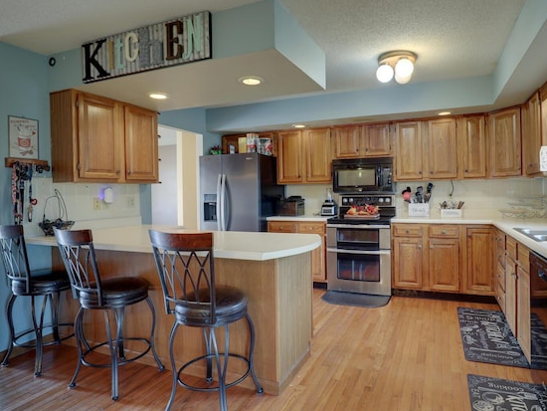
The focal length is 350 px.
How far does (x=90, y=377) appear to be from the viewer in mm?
2409

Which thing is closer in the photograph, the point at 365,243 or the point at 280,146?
the point at 365,243

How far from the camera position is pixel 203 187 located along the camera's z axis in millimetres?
4802

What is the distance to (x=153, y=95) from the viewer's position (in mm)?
3042

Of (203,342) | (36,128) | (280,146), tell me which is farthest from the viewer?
(280,146)

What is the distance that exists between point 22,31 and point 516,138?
4.45 metres

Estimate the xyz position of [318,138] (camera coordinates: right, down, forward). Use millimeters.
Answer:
(624, -912, 4688)

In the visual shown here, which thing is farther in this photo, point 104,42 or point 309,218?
point 309,218

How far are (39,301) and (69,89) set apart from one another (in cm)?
174

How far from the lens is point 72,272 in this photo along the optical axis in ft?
7.56

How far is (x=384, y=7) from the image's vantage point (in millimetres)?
2190

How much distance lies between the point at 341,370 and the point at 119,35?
112 inches

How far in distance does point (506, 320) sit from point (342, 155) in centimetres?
258

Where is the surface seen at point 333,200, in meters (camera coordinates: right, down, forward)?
(0.86, -0.07, 4.87)

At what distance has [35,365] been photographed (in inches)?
102

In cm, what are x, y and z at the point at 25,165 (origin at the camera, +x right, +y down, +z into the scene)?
(-191, -31, 277)

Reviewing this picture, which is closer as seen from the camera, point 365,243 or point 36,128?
point 36,128

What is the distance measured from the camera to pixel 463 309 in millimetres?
3521

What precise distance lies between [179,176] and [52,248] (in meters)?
2.56

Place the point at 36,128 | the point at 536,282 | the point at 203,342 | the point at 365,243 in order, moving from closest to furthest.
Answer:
the point at 536,282, the point at 203,342, the point at 36,128, the point at 365,243

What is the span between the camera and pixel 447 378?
2.22m

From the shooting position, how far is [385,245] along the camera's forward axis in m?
4.01

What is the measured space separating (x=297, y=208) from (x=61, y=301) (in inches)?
113
